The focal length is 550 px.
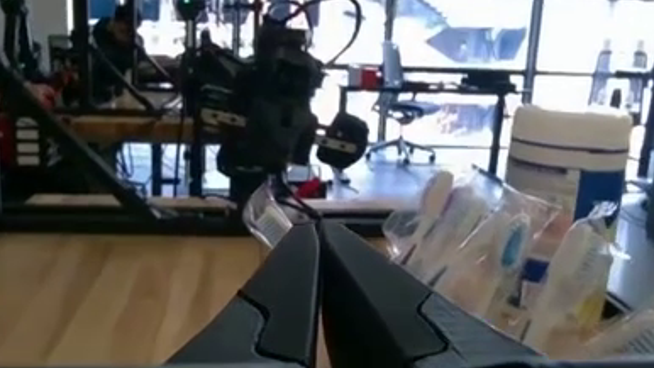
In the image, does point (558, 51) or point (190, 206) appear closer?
point (190, 206)

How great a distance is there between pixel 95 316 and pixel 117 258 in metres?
0.139

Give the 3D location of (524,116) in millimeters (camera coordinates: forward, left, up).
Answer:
(544, -188, 66)

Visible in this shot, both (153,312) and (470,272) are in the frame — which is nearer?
(470,272)

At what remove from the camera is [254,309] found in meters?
0.069

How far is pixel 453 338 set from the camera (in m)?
0.065

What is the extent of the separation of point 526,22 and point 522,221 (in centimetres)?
469.7

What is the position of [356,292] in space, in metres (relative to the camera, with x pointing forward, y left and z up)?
(0.080, -0.004, -0.015)

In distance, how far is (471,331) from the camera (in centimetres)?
6.8

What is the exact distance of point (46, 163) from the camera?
173.2 cm

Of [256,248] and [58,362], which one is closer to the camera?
[58,362]

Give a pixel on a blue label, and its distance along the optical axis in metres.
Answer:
(602, 187), 0.523 metres

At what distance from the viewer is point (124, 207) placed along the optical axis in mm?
751

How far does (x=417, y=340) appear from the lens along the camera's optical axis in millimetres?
65

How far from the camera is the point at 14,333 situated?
0.481 meters

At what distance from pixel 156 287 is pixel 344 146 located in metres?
0.258

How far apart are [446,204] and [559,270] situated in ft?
0.375

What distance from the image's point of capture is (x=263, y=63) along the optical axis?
1.920 ft
